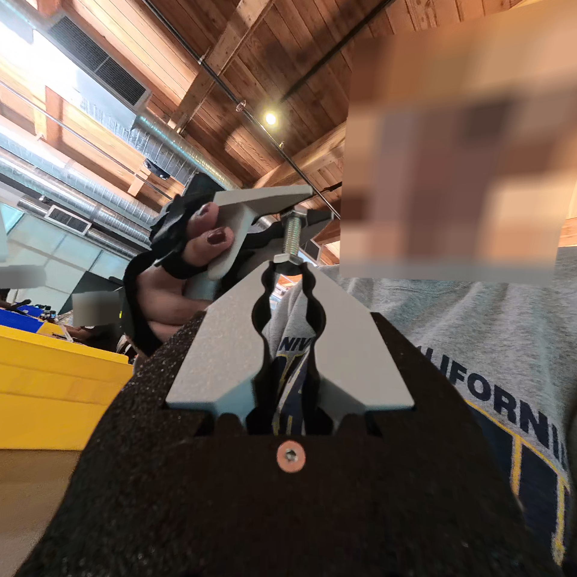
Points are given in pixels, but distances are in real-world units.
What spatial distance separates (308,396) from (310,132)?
3178mm

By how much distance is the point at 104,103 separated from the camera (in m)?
2.096

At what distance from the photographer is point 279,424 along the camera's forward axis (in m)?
0.281

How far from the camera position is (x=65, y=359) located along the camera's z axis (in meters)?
0.267

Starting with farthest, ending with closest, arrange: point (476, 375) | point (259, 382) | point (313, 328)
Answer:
1. point (476, 375)
2. point (313, 328)
3. point (259, 382)

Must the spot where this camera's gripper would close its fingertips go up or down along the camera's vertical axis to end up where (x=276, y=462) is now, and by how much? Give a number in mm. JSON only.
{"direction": "down", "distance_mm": 51}

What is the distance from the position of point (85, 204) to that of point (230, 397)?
5802 mm

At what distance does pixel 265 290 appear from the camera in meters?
0.107

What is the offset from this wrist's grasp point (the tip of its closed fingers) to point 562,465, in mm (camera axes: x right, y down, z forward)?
(182, 134, 9)

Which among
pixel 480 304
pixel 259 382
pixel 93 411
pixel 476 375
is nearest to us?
pixel 259 382

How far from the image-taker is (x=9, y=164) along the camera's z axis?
12.193ft

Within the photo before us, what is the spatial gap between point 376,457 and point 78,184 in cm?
529.0

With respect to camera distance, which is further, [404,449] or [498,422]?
[498,422]

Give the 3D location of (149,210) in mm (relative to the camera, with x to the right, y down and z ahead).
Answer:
(-2496, -1406, 4347)

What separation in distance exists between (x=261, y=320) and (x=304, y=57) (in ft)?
9.670

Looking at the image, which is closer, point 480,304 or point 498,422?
point 498,422

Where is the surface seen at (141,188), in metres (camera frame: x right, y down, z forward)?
(-2.689, -1.832, 4.425)

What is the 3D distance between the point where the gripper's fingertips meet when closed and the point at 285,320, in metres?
0.251

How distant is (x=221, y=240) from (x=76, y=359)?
10.22 inches

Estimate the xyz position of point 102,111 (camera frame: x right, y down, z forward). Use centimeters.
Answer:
(-167.5, -159.4, 218.6)

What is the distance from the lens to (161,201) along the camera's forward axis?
464.0 centimetres

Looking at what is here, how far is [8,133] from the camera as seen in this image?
322.0cm

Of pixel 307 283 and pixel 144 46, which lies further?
pixel 144 46

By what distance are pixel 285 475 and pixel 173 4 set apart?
3.312m

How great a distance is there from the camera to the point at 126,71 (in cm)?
209.0

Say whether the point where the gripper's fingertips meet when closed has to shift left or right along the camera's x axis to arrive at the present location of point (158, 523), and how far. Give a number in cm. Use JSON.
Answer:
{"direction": "left", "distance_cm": 2.2}

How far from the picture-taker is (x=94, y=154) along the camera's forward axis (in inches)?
159.93
